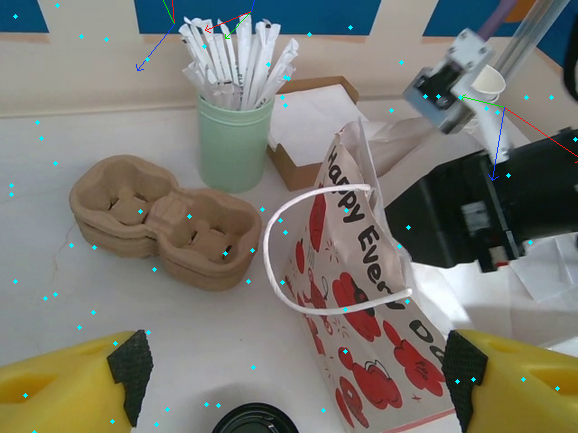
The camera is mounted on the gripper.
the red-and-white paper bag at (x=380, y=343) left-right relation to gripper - Right
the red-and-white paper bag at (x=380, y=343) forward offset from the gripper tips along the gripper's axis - 12.7 cm
